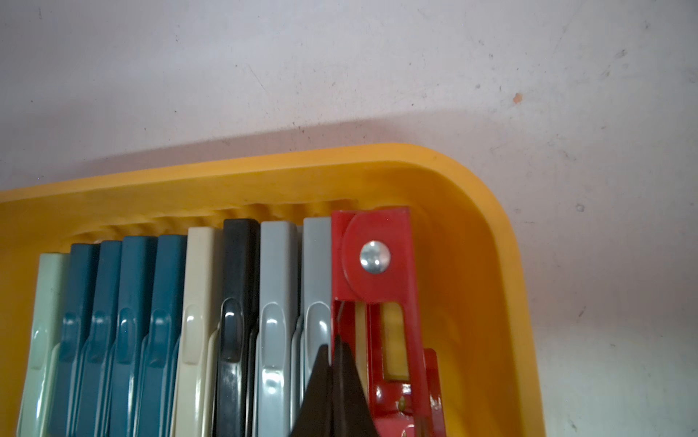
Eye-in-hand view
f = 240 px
### Where does the yellow box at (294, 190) sit laterally compared with the fingertips, in cm? Round it. Reply in plain English.
My estimate is 3cm to the left.

### Find how much the yellow box is above or below the end effector axis, per the wrist camera. In cm, please. Round it. Reply in plain English.
A correction of 4cm up.

### Tell me how much farther the gripper must advance to line up with the yellow box. In cm, please. Round it. Reply in plain English.
8cm ahead.

